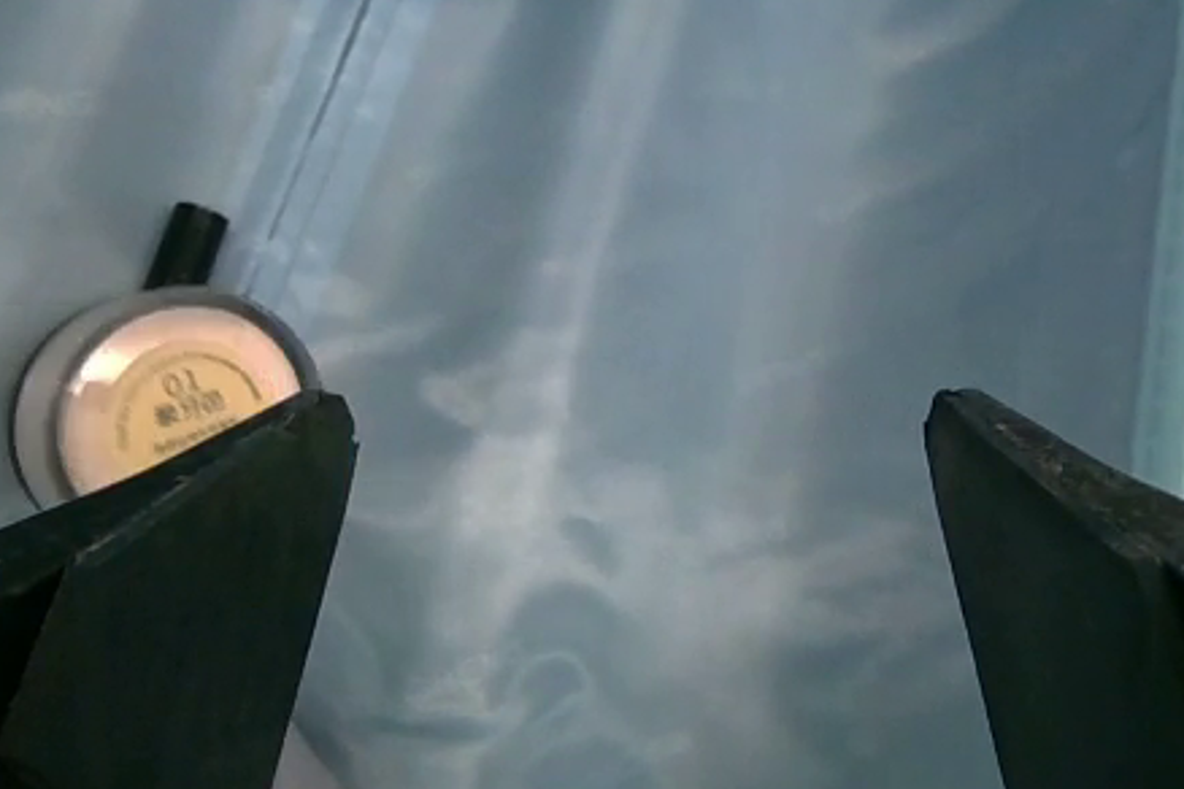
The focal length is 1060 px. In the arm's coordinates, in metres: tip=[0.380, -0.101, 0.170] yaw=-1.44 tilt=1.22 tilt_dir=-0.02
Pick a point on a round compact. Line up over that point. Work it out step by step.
Round compact: at (166, 366)
Going straight down, the gripper lands at: (463, 509)
Gap right in the image ≈ -0.071 m
Gap up in the image ≈ 0.027 m
Image right, in the arm's axes = (cos(yaw), sin(yaw)) = (cos(-1.44), sin(-1.44)) = (0.130, -0.991)
Image up, in the arm's axes = (-sin(yaw), cos(yaw)) = (0.991, 0.130)
Move = gap right · image right + gap up · image up = -0.071 · (0.130, -0.991) + 0.027 · (0.991, 0.130) = (0.018, 0.074) m
Goal = tip + move = (0.380, -0.101) + (0.018, 0.074) = (0.398, -0.027) m
Length of the move = √(0.018² + 0.074²) = 0.076 m
Lined up before the move (within 0.02 m)? 0.076 ≥ 0.02, so no
